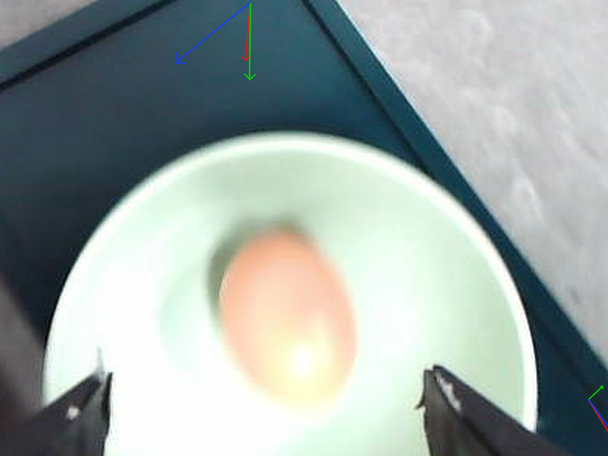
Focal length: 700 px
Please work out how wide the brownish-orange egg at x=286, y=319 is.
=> 4.5 cm.
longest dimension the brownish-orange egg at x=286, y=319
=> 6.3 cm.
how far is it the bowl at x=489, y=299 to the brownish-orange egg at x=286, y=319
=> 6.6 cm.
